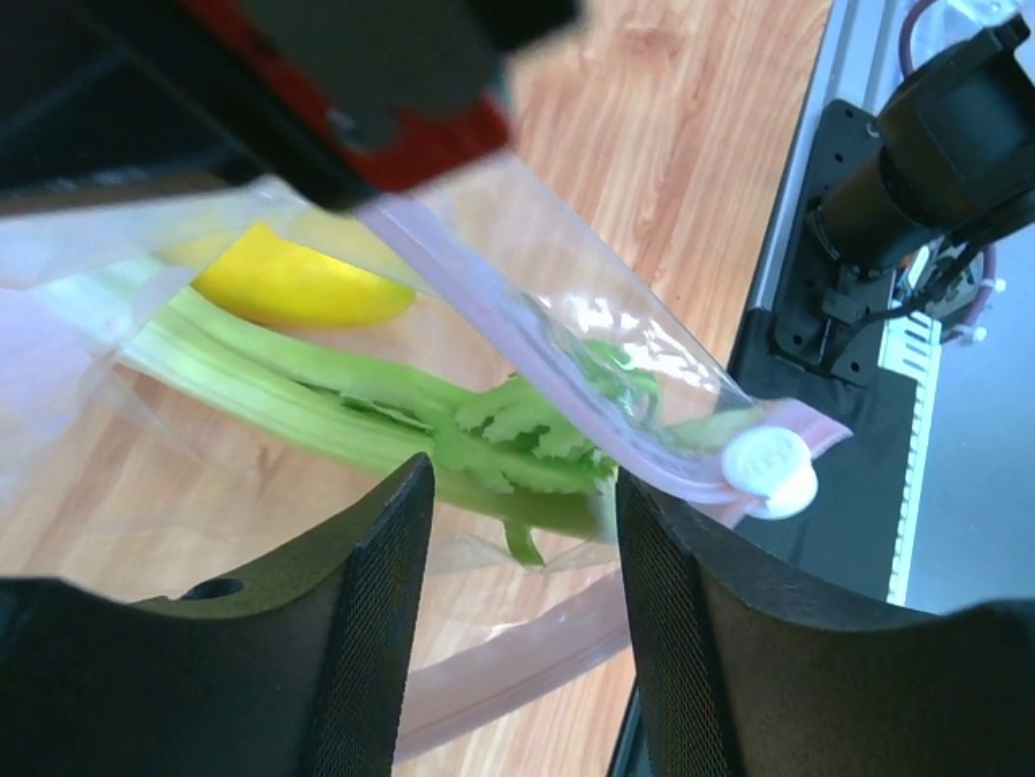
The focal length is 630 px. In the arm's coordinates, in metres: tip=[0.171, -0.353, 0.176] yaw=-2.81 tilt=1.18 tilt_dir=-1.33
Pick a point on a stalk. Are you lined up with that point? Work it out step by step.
Stalk: pixel (374, 407)
Going straight down, the gripper lands at: (456, 537)
Offset right in the image ≈ -0.039 m
Offset up in the image ≈ 0.037 m
Image right, in the arm's axes = (cos(yaw), sin(yaw)) = (cos(-2.81), sin(-2.81)) = (-0.946, -0.326)
Image up, in the arm's axes = (-sin(yaw), cos(yaw)) = (0.326, -0.946)
Move = offset right * image right + offset up * image up = -0.039 * (-0.946, -0.326) + 0.037 * (0.326, -0.946) = (0.049, -0.022) m
Target = tip + move = (0.171, -0.353) + (0.049, -0.022) = (0.220, -0.375) m
Distance to move = sqrt(0.049^2 + (-0.022)^2) = 0.054 m
Lined up (within 0.02 m)? 0.054 >= 0.02, so no
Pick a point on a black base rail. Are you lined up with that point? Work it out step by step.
Black base rail: pixel (841, 324)
Going straight down, the gripper lands at: (456, 537)
Offset right in the image ≈ 0.225 m
Offset up in the image ≈ 0.129 m
Image right, in the arm's axes = (cos(yaw), sin(yaw)) = (cos(-2.81), sin(-2.81)) = (-0.946, -0.326)
Image up, in the arm's axes = (-sin(yaw), cos(yaw)) = (0.326, -0.946)
Move = offset right * image right + offset up * image up = 0.225 * (-0.946, -0.326) + 0.129 * (0.326, -0.946) = (-0.171, -0.195) m
Target = tip + move = (0.171, -0.353) + (-0.171, -0.195) = (0.000, -0.548) m
Distance to move = sqrt((-0.171)^2 + (-0.195)^2) = 0.259 m
Lined up (within 0.02 m)? 0.259 >= 0.02, so no
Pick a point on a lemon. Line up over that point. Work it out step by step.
Lemon: pixel (299, 280)
Going straight down, the gripper lands at: (456, 537)
Offset right in the image ≈ -0.076 m
Offset up in the image ≈ 0.099 m
Image right, in the arm's axes = (cos(yaw), sin(yaw)) = (cos(-2.81), sin(-2.81)) = (-0.946, -0.326)
Image up, in the arm's axes = (-sin(yaw), cos(yaw)) = (0.326, -0.946)
Move = offset right * image right + offset up * image up = -0.076 * (-0.946, -0.326) + 0.099 * (0.326, -0.946) = (0.104, -0.069) m
Target = tip + move = (0.171, -0.353) + (0.104, -0.069) = (0.275, -0.422) m
Distance to move = sqrt(0.104^2 + (-0.069)^2) = 0.125 m
Lined up already (within 0.02 m)? 0.125 >= 0.02, so no
